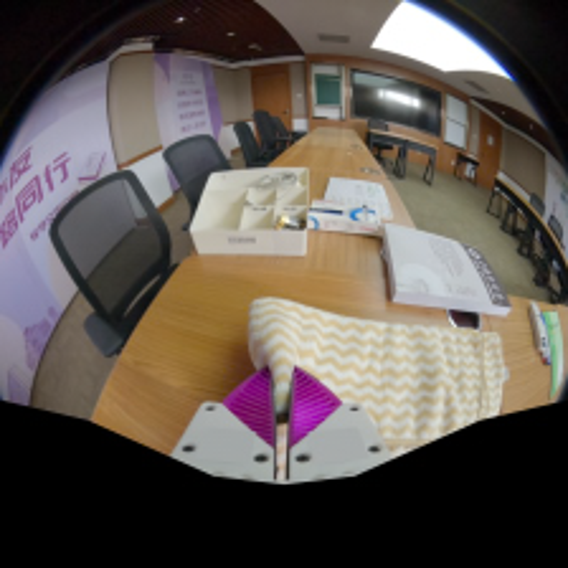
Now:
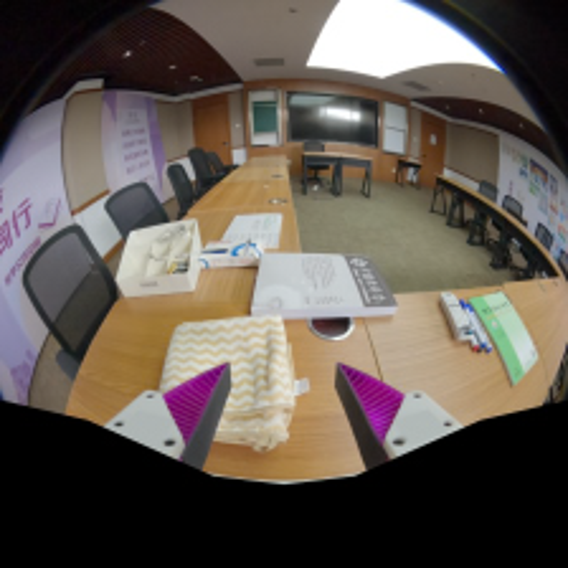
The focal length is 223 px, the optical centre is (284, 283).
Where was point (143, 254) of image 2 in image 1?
[228, 203]
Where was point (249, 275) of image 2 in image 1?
[371, 246]
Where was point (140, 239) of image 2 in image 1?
[226, 184]
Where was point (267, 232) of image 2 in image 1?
[375, 200]
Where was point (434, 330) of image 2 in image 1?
[527, 338]
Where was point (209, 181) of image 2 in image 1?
[274, 144]
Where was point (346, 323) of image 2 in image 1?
[474, 318]
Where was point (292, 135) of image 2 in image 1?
[355, 112]
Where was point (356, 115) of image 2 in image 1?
[419, 102]
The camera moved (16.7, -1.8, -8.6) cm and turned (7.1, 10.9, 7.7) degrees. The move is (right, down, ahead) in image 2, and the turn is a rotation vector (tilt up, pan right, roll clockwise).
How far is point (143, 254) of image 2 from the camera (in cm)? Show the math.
In image 1: (228, 203)
Lens distortion: too large to triangulate
Depth by eye ≈ 51.7 cm
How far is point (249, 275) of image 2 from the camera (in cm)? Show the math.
In image 1: (371, 246)
Lens distortion: too large to triangulate
Depth by eye ≈ 53.2 cm
